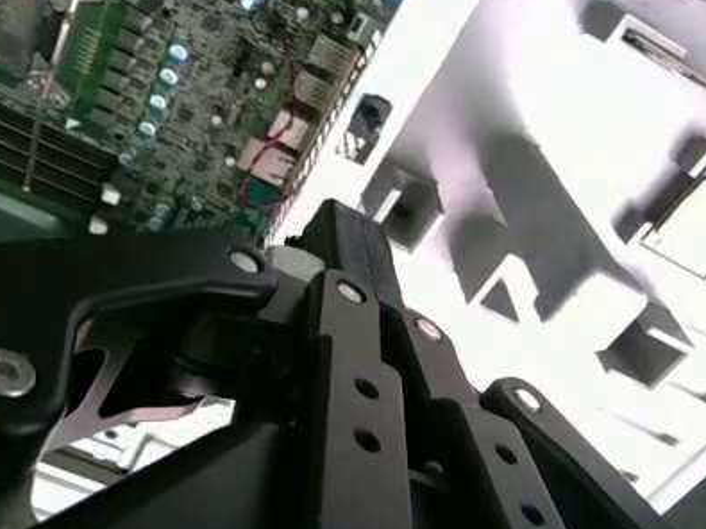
the point at x=403, y=211 z-depth - 37.9 cm
the point at x=190, y=59 distance from viewpoint - 33.3 cm
less depth (the point at x=317, y=286 vs the point at x=492, y=447) - the point at x=492, y=447
the point at x=36, y=335 depth from viewpoint - 7.7 cm
farther object (the point at x=192, y=495 | the point at x=635, y=104) - the point at x=635, y=104
